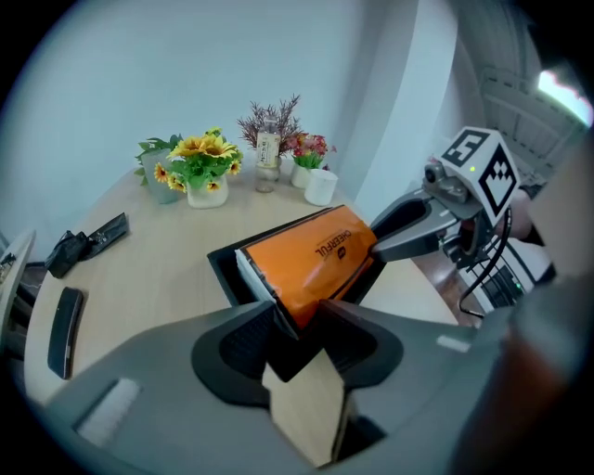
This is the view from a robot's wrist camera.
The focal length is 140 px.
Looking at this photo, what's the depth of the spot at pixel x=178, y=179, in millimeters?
Looks like 222 mm.
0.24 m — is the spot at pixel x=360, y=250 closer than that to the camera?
Yep
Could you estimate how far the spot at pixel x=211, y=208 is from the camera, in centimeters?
Looks like 32.6 cm.
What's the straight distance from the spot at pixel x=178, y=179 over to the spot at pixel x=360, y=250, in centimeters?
Best guess: 34.5 cm.
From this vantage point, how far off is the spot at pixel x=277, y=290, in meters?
I'd say 0.095 m.
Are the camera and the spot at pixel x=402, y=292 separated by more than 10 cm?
Yep
